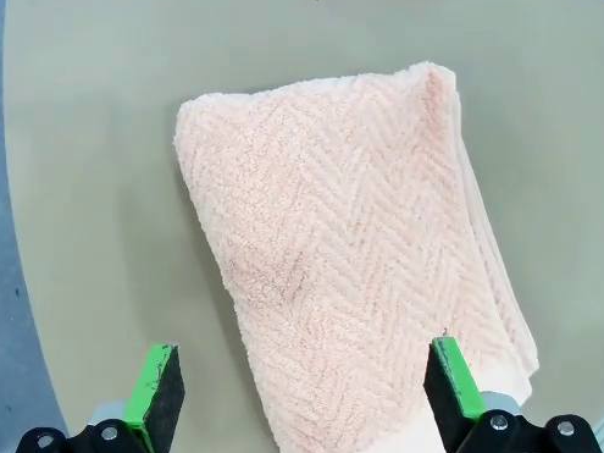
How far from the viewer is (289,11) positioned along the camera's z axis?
34.3cm

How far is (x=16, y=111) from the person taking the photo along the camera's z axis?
250 millimetres

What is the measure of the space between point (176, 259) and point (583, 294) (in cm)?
41.6

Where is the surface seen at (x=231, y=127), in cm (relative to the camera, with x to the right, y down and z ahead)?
(-4.4, -6.1, 26.8)

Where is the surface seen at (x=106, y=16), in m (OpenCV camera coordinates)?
(-0.147, -0.158, 0.285)

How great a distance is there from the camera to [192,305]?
0.271m

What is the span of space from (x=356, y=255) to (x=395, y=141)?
0.084 metres

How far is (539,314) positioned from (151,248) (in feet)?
1.148

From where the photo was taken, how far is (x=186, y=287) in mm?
272

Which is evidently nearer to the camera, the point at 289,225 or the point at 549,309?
the point at 289,225

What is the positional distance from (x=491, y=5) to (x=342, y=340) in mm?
436

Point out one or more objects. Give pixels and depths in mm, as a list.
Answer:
- towel (344,272): 270 mm

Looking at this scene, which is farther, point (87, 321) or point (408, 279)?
point (408, 279)

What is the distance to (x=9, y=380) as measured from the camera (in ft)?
2.706

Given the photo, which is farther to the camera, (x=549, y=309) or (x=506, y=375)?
(x=549, y=309)

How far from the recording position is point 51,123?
25.8cm

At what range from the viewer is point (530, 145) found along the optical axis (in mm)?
422

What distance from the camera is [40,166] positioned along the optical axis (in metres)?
0.251
